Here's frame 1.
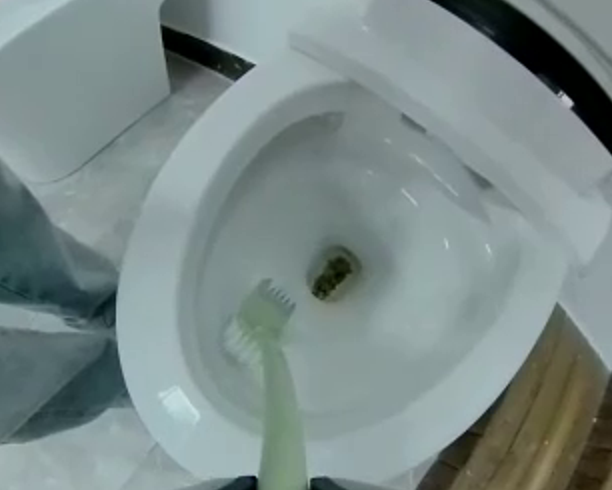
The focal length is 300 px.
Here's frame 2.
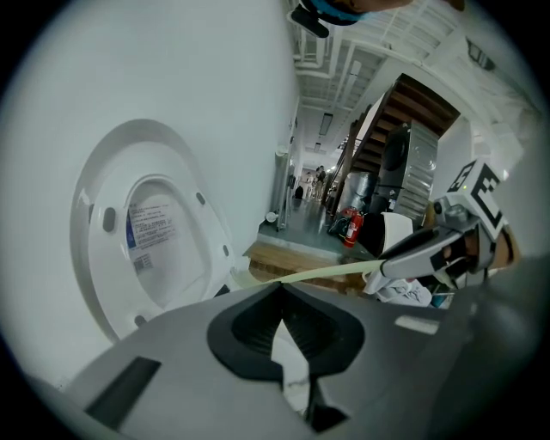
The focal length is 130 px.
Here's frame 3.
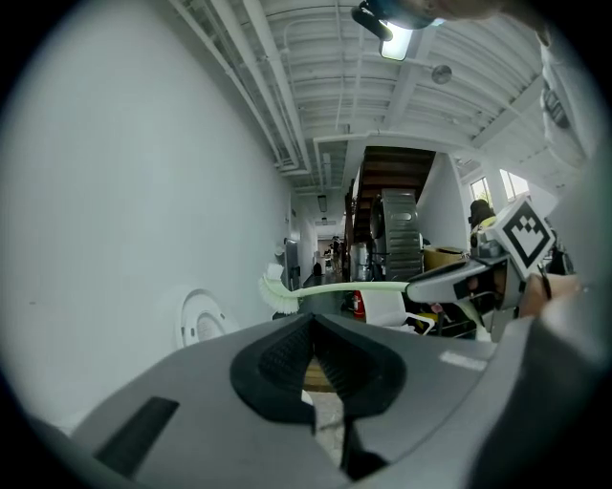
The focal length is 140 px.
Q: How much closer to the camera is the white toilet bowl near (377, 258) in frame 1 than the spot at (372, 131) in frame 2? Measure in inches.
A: 50.9 in.
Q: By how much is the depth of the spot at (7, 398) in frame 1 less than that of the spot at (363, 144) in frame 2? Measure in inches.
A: 75.2 in.
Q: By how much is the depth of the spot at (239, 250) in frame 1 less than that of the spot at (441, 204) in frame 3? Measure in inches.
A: 58.8 in.
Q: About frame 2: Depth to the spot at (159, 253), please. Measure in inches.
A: ~10.1 in.
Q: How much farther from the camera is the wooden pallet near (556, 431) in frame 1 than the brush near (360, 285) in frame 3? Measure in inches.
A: 12.9 in.
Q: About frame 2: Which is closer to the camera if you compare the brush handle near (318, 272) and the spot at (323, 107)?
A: The brush handle near (318, 272).
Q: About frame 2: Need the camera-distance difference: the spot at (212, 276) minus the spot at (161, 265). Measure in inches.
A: ~3.5 in.
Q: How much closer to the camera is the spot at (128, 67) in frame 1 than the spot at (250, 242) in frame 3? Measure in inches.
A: 29.1 in.
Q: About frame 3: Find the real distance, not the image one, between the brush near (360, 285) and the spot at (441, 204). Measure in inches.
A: ~111.9 in.
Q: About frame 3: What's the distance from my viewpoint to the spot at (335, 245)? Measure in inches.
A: ~150.7 in.
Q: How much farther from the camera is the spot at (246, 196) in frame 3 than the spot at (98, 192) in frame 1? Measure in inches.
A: 23.9 in.
